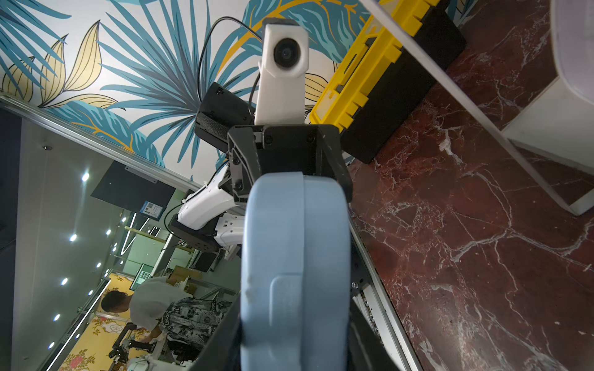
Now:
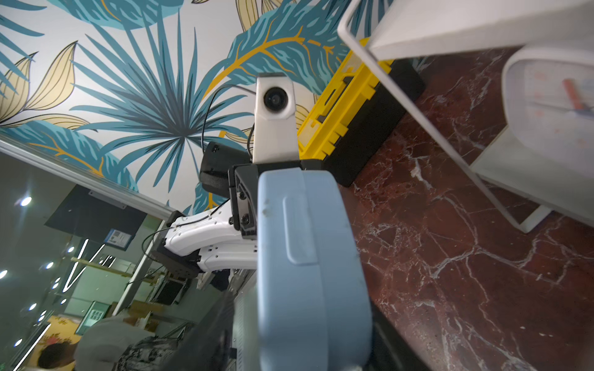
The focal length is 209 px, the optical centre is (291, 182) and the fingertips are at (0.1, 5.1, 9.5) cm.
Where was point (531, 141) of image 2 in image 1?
[584, 91]
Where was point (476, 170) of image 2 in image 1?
[508, 135]
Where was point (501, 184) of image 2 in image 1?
[541, 151]
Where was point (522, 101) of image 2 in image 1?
[581, 34]
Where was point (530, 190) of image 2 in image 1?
[579, 158]
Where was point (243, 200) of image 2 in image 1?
[237, 165]
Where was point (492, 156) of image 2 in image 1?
[531, 117]
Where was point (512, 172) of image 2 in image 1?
[557, 134]
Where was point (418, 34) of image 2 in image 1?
out of view
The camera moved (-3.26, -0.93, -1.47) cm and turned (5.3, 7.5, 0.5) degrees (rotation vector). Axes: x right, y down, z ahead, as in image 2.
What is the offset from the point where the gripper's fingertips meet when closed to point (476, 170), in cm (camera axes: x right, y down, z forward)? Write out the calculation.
Same point in image 1: (508, 135)
Lens distortion: small
Corrected for the turn = (508, 135) rotated by (-5.3, -7.5, -0.5) degrees = (455, 158)
Shift in x = 455 − 476 = -21 px
Pixels from centre = 455 − 291 = 164 px
Depth = (focal length × move right − pixels from centre × move ahead) / shift = (209 × (-3.26) − 164 × (-1.47)) / (-21) = (-681.34 − (-241.08)) / (-21) = -440.26 / (-21) = 21.0 cm
Right of the camera = (x − centre x) × depth / focal length = (476 − 291) × 21.0 / 209 = 18.6 cm
Down from the camera = (y − centre y) × depth / focal length = (170 − 182) × 21.0 / 209 = -1.2 cm
From the fingertips = (right, down, depth) − fingertips = (18.6, -1.2, 21.0) − (0.1, 5.1, 9.5) = (18.5, -6.3, 11.5) cm
Would closing now pinch that exact spot? no
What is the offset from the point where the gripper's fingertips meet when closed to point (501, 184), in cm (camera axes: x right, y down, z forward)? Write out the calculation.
Same point in image 1: (541, 151)
Lens distortion: small
Corrected for the turn = (541, 151) rotated by (-5.3, -7.5, -0.5) degrees = (481, 171)
Shift in x = 481 − 501 = -20 px
Pixels from centre = 481 − 291 = 190 px
Depth = (focal length × move right − pixels from centre × move ahead) / shift = (209 × (-3.26) − 190 × (-1.47)) / (-20) = (-681.34 − (-279.3)) / (-20) = -402.04 / (-20) = 20.1 cm
Right of the camera = (x − centre x) × depth / focal length = (501 − 291) × 20.1 / 209 = 20.2 cm
Down from the camera = (y − centre y) × depth / focal length = (184 − 182) × 20.1 / 209 = 0.2 cm
From the fingertips = (right, down, depth) − fingertips = (20.2, 0.2, 20.1) − (0.1, 5.1, 9.5) = (20.1, -4.9, 10.6) cm
Would closing now pinch that exact spot? no
